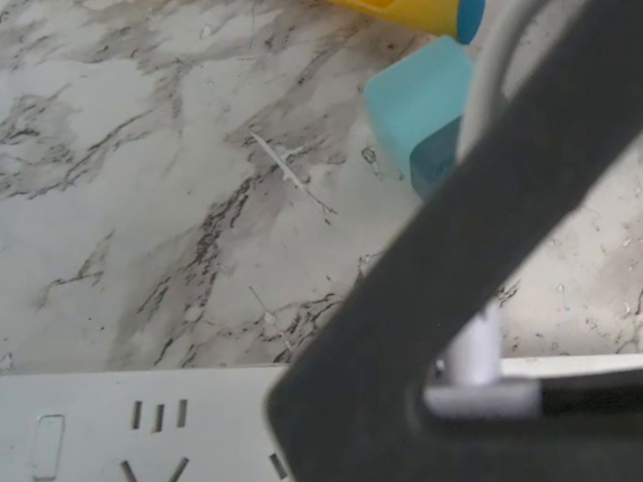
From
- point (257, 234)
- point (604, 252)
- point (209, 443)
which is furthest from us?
point (257, 234)

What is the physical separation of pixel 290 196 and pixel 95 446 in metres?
0.10

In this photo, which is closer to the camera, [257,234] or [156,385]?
[156,385]

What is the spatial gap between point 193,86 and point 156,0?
1.74 inches

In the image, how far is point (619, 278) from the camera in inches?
7.17

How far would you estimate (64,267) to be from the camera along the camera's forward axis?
22.4 cm

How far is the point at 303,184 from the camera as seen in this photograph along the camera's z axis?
0.724ft

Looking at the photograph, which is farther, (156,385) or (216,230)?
(216,230)

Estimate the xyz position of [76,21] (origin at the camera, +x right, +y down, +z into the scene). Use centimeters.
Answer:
(-9.3, -8.1, 26.7)

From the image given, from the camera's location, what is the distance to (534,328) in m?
0.18

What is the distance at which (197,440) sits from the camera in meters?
0.16

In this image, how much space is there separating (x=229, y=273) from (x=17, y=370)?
0.07 metres

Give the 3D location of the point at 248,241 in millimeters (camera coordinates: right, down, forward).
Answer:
(-24, 2, 216)

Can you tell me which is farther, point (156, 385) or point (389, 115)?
point (389, 115)

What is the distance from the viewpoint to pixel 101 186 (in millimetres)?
235

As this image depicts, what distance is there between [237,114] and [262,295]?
73mm

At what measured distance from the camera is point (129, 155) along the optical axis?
23.8cm

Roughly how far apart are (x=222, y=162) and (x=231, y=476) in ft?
0.38

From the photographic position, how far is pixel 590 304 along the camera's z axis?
7.12 inches

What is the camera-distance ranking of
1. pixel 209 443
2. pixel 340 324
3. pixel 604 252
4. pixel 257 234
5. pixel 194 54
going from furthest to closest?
pixel 194 54, pixel 257 234, pixel 604 252, pixel 209 443, pixel 340 324

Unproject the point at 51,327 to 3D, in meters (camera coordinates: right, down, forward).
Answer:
(-0.090, 0.030, 0.217)

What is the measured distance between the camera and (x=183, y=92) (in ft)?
0.81

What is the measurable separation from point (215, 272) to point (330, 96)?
81mm
